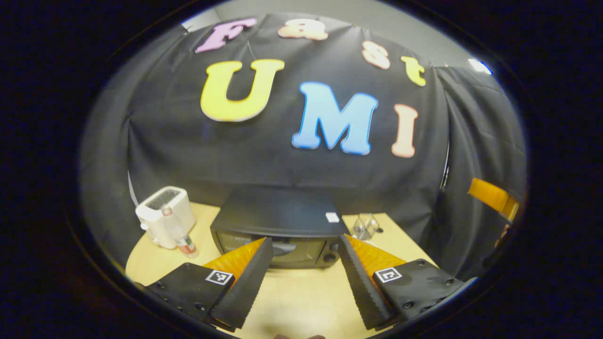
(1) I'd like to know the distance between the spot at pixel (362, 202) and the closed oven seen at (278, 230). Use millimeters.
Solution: It comes to 575 mm.
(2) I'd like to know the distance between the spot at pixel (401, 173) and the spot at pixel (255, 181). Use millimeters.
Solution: It comes to 777 mm.
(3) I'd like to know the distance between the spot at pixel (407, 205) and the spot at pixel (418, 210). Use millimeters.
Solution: It comes to 178 mm.
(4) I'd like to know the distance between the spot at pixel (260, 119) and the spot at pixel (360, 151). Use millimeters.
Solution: It comes to 477 mm.
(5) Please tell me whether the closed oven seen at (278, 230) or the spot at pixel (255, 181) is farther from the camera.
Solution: The spot at pixel (255, 181), it's more distant.
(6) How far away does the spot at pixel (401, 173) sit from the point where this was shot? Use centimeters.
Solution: Roughly 72.5 cm from the viewpoint.
